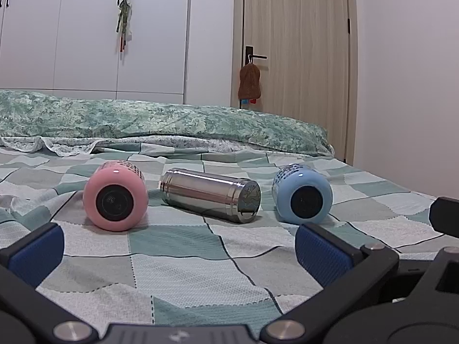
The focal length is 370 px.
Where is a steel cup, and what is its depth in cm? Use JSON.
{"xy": [209, 194], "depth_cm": 52.7}
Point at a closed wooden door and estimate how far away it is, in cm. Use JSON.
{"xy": [294, 20], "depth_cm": 237.9}
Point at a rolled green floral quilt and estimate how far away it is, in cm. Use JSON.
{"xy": [95, 118], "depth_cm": 120.1}
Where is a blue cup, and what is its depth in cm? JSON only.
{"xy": [302, 193], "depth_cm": 47.9}
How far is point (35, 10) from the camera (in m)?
2.276
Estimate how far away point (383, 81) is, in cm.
212.5
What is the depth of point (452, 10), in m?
1.429
